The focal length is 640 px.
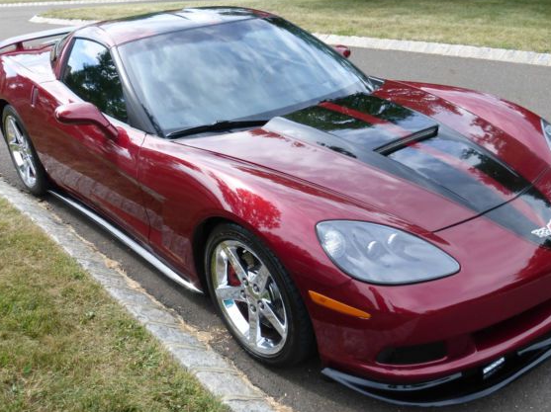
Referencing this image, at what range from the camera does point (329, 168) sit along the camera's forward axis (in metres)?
2.78

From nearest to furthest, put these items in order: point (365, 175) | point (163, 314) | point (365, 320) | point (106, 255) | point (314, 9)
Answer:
point (365, 320) < point (365, 175) < point (163, 314) < point (106, 255) < point (314, 9)

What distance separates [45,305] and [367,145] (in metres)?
1.80

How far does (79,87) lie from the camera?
158 inches

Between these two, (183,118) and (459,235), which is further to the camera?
(183,118)

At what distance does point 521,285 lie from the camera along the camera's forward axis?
2.33 metres

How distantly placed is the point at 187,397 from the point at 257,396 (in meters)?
0.29

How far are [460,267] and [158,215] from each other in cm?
155

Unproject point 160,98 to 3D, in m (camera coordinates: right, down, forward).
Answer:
(-0.60, -0.56, 3.38)

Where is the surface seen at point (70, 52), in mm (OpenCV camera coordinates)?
(-1342, -1006, 4270)

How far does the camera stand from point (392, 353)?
2341mm

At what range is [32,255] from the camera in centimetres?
381

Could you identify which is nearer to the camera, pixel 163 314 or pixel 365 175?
pixel 365 175

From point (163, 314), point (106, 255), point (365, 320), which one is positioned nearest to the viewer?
point (365, 320)

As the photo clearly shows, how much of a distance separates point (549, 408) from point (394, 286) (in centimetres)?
84

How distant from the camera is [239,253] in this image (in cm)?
281

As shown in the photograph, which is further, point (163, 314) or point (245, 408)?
point (163, 314)

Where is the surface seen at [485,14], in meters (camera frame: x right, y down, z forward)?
(4.21, -3.85, 12.73)

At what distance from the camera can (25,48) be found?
215 inches

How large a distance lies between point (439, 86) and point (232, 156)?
5.98ft

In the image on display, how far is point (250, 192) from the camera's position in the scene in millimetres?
2663

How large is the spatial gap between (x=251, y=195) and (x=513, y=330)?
117cm

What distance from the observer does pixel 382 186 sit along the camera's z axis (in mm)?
2663
